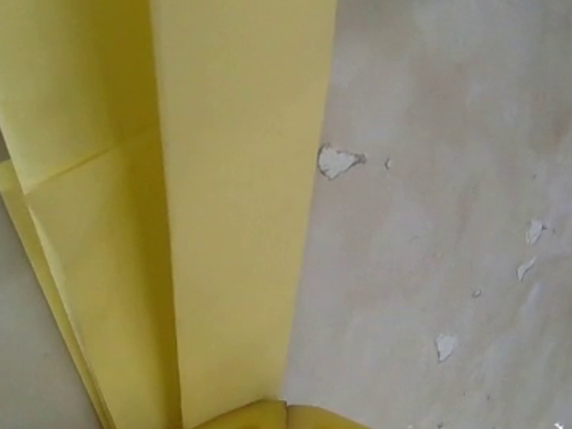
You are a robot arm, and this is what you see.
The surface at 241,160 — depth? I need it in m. About 0.078m.
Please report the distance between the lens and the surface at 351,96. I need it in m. About 0.105m.
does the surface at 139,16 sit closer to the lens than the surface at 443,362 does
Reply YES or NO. YES.
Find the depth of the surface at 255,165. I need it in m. About 0.080m.
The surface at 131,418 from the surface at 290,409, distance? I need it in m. About 0.023m.
